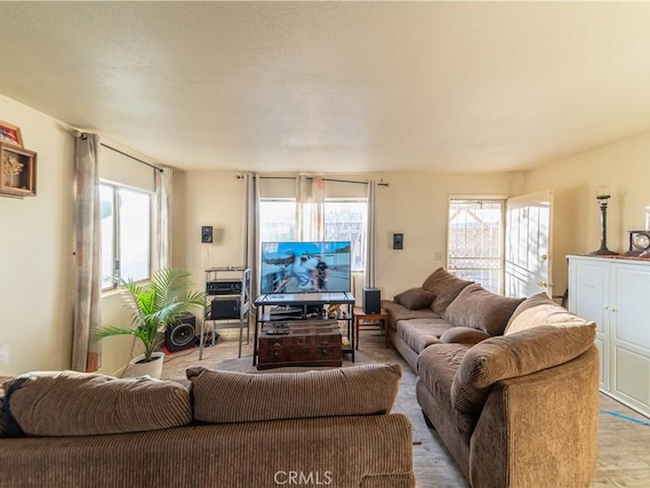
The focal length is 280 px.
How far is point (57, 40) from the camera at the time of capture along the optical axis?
143 cm

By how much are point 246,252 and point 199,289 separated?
95 cm

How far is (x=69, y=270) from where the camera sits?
255cm

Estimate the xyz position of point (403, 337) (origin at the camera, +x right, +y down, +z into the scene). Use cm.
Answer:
(85, 100, 300)

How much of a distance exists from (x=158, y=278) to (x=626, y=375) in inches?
171

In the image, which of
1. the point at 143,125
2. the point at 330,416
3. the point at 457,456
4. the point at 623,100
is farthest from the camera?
the point at 143,125

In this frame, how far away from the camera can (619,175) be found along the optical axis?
2738mm

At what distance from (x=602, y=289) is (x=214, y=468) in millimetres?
3271

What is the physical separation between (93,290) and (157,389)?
7.03ft

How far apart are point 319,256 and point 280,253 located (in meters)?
0.51

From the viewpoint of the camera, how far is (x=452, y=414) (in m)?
1.60

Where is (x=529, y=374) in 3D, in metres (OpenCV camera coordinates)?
(0.98, 0.62, 1.32)

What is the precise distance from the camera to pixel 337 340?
294 cm

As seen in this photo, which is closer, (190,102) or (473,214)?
(190,102)

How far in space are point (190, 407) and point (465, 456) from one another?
4.65 ft

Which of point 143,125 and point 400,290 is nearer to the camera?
point 143,125

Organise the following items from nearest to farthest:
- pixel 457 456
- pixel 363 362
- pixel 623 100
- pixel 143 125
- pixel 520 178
pixel 457 456
pixel 623 100
pixel 143 125
pixel 363 362
pixel 520 178

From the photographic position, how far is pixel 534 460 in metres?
1.25

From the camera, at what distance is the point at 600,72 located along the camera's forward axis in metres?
1.56

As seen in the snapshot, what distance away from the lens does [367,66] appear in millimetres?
1563

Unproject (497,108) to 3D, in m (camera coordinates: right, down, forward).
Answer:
(1.27, -1.00, 2.04)

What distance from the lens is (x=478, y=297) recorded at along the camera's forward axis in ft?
9.40

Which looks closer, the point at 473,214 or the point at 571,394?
the point at 571,394
